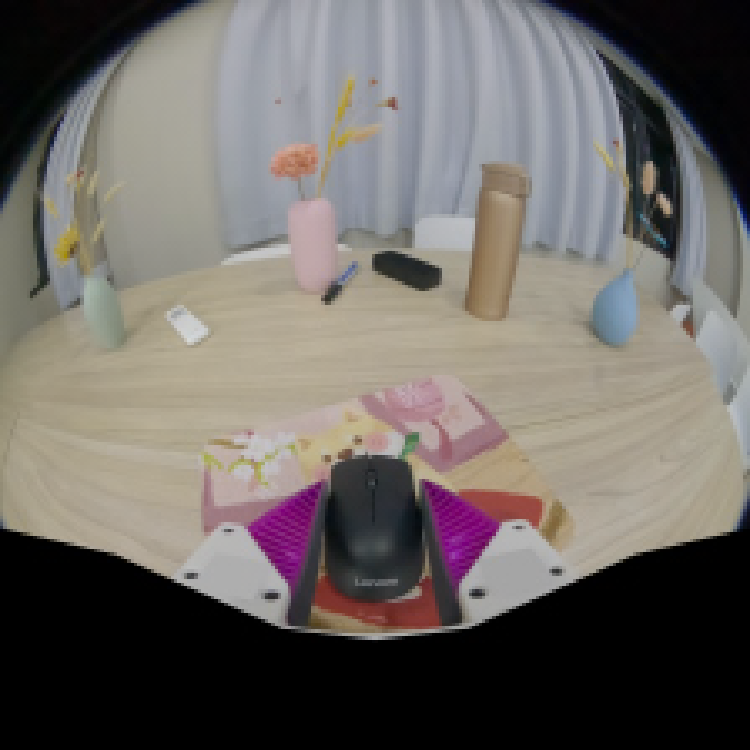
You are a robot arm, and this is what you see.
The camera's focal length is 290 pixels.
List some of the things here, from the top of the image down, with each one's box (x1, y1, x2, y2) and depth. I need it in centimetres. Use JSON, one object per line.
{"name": "orange flower", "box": [271, 144, 318, 181], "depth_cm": 28.0}
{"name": "brown water bottle", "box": [465, 164, 532, 321], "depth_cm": 27.0}
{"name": "pink vase", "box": [288, 198, 338, 295], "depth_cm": 37.3}
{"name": "white chair", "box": [412, 214, 475, 251], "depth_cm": 91.0}
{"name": "blue vase", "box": [593, 268, 640, 345], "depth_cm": 31.5}
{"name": "white remote control", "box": [164, 305, 208, 345], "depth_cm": 36.4}
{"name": "colorful mouse pad", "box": [201, 375, 573, 633], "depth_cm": 24.2}

